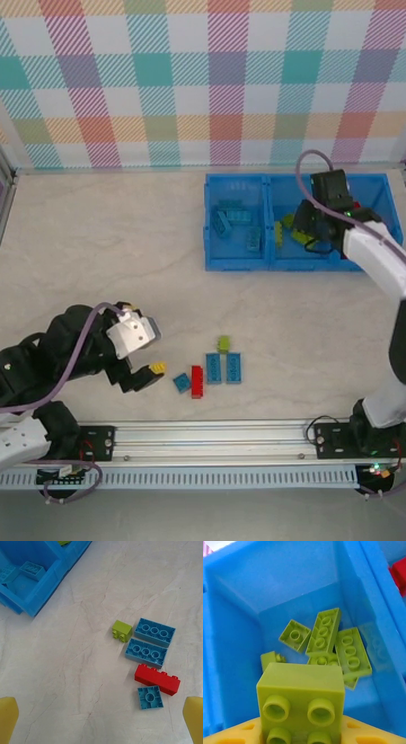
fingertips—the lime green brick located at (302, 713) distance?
28 millimetres
